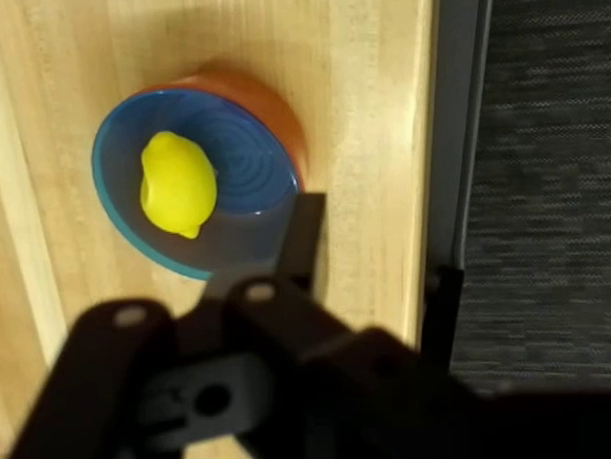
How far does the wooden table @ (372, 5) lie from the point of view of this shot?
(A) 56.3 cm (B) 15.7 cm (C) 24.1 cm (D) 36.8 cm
D

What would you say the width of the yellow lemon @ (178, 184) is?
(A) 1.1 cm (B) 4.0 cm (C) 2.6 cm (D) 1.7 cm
B

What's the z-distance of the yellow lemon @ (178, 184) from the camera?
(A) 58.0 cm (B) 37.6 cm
B

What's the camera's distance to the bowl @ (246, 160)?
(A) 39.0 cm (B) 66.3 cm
A

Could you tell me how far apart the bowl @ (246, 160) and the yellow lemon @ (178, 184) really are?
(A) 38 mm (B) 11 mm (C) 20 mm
A

